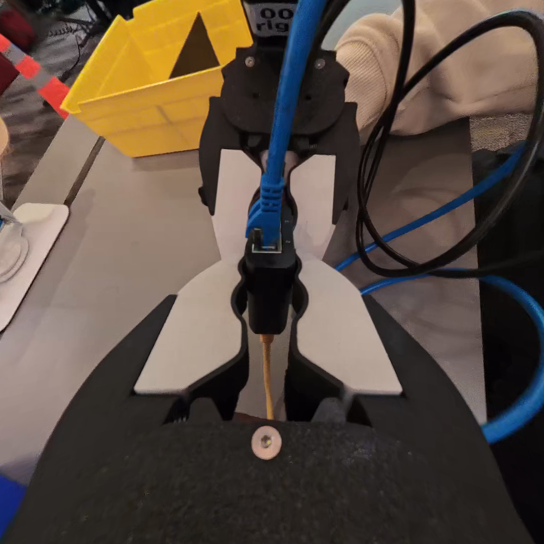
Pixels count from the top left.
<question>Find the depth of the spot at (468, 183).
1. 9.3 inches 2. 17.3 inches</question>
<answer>1.</answer>
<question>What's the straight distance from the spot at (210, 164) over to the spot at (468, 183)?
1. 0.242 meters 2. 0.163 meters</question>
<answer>1.</answer>
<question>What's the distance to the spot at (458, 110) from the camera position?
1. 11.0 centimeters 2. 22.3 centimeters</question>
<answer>2.</answer>
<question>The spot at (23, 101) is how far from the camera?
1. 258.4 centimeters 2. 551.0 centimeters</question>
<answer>1.</answer>
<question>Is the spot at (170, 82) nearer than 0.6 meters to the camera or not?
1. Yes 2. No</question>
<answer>1.</answer>
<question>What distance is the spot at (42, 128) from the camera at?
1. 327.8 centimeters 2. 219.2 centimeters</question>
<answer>2.</answer>
